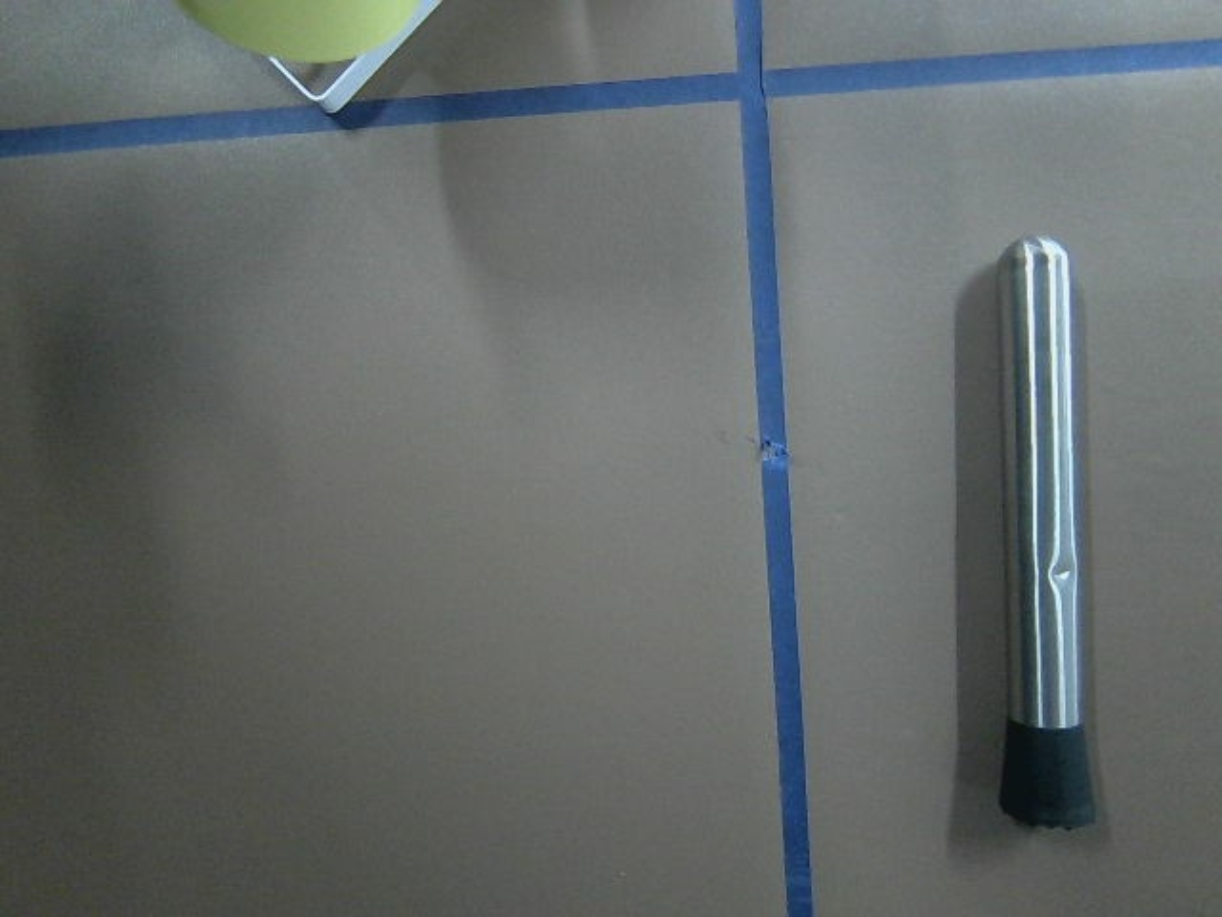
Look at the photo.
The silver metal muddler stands 0.022 m high.
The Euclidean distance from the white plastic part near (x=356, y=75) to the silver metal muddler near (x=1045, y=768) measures 0.351 m.
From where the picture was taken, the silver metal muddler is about 0.320 m away.
